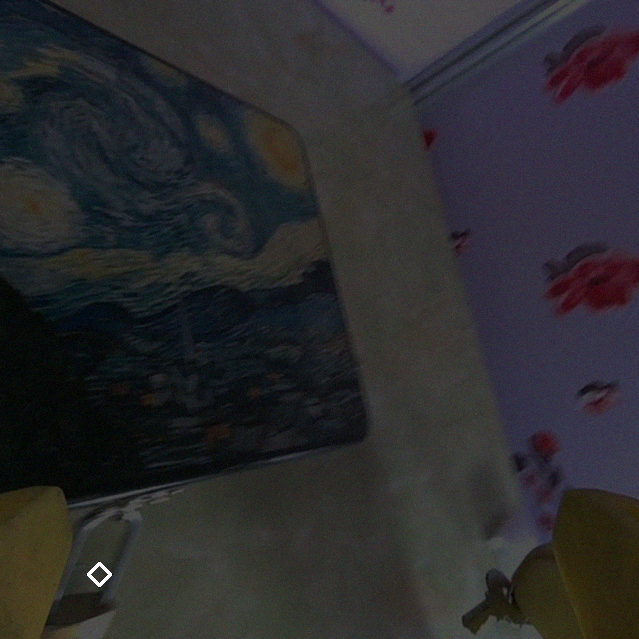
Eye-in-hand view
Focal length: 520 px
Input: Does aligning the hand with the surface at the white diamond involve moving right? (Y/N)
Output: N
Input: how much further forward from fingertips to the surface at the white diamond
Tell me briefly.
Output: Estimated 2.8 in.
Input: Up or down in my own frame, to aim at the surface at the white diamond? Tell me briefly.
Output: Shift down.
